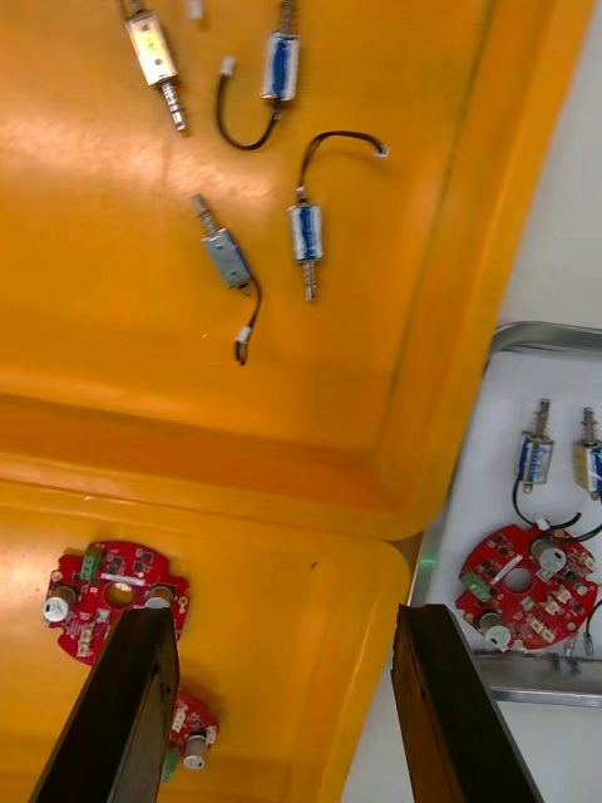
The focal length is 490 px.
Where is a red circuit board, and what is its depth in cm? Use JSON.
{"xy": [551, 609], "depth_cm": 32.7}
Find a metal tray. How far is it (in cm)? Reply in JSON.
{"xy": [511, 675], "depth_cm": 34.4}
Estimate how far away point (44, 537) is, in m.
0.320
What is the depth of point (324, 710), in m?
0.321
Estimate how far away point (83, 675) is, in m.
0.352
